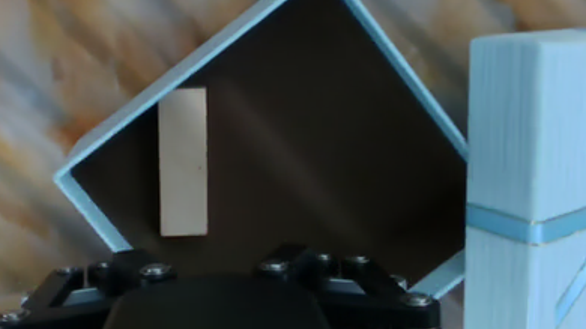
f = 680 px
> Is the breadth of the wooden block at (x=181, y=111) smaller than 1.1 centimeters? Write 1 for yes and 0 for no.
0
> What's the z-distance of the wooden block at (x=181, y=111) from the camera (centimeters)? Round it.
33 centimeters
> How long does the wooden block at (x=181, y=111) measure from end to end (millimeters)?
74 millimeters
